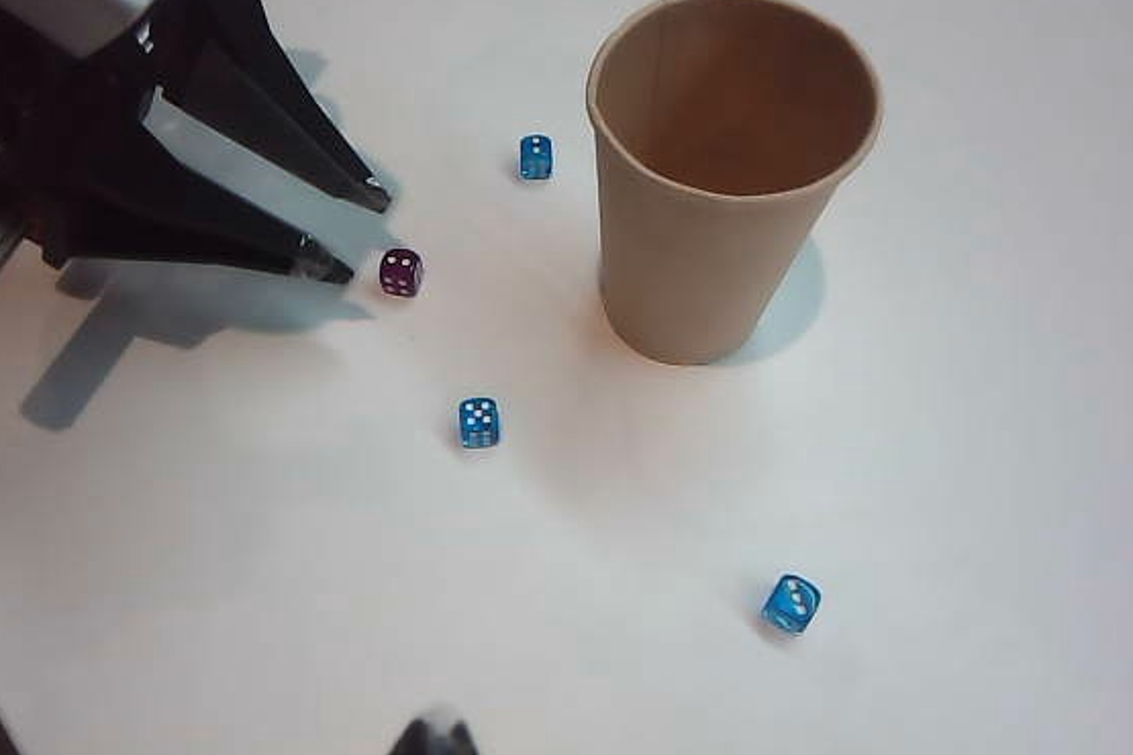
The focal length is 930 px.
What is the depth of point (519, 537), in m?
0.272
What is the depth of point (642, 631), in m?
0.258
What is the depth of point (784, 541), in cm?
27.2
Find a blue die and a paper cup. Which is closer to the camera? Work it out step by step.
Blue die: pixel (791, 605), depth ≈ 25.0 cm
Paper cup: pixel (731, 101), depth ≈ 27.9 cm
Depths: 25.0 < 27.9
Closer: blue die
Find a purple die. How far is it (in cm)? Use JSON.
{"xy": [401, 264], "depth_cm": 30.9}
